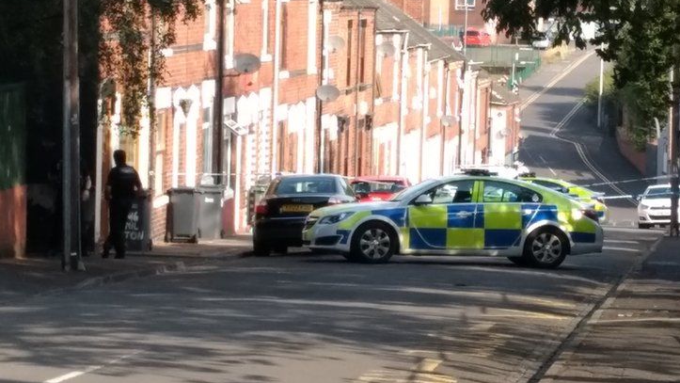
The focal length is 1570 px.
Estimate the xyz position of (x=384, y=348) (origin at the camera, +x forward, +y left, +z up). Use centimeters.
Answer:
(1409, -40, -141)

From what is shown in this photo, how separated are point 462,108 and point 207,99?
1538 inches

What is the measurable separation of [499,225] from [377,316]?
8.45m

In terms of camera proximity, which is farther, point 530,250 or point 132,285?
point 530,250

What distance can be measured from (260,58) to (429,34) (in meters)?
30.8

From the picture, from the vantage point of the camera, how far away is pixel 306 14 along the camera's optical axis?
4246 centimetres

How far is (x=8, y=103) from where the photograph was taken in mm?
23109

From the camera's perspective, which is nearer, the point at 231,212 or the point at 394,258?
the point at 394,258

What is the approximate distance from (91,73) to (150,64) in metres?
1.17

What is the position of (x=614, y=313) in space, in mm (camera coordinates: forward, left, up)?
(18815, -3288, -1464)

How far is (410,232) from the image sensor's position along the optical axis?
2490cm

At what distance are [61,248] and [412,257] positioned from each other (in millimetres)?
6568

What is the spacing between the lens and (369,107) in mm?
52383

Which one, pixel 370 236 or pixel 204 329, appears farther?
pixel 370 236

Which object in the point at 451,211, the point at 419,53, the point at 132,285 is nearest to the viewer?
the point at 132,285

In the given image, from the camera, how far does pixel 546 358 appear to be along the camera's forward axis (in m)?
14.5

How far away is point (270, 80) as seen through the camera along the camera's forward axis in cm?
3944

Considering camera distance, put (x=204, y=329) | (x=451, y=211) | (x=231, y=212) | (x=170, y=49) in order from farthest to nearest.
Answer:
(x=231, y=212)
(x=170, y=49)
(x=451, y=211)
(x=204, y=329)

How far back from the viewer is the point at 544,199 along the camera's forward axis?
2486 centimetres

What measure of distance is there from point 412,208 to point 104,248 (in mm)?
4880

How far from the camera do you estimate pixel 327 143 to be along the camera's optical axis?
155 feet

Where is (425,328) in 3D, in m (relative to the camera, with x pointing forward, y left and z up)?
(15.87, -0.86, -1.39)

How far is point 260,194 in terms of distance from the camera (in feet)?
121
